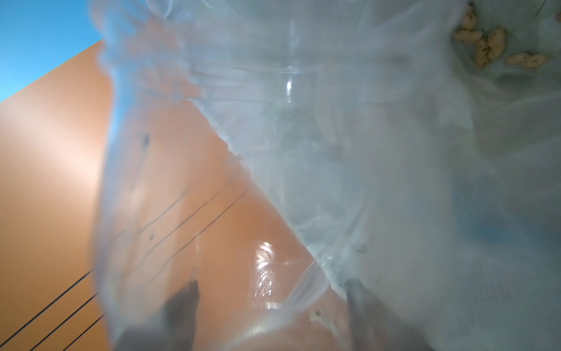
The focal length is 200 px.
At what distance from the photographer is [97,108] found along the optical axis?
9.86 inches

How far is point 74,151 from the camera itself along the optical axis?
0.825 ft

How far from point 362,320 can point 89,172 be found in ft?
1.142

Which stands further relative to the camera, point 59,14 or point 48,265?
point 48,265

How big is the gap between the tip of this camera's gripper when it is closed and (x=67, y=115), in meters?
0.312

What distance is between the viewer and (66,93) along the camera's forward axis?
232 mm

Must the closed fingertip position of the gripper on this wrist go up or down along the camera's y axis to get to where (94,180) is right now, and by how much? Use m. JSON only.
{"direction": "up", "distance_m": 0.040}

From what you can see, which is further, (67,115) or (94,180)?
(94,180)

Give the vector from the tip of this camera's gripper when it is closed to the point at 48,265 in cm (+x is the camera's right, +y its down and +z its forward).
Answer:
(-32.2, 7.3, 18.3)

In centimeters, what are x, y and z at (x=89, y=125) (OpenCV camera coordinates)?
(-23.7, -5.6, 25.1)

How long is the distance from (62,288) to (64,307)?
26 mm

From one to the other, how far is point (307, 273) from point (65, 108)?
0.346 meters

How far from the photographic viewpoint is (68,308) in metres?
0.293

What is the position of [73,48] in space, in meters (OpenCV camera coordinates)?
(-0.231, -0.133, 0.225)

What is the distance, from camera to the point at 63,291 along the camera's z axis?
11.54 inches

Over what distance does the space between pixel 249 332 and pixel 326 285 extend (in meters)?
0.102

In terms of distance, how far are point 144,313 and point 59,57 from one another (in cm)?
29.7

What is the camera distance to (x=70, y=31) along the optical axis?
0.722 ft

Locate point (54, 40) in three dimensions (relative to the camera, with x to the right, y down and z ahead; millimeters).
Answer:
(-243, -137, 217)

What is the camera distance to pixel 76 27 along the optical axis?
22.1 centimetres

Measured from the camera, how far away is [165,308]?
8.0 centimetres

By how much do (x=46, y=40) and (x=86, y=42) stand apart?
0.034 m

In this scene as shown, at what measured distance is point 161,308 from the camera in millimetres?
80
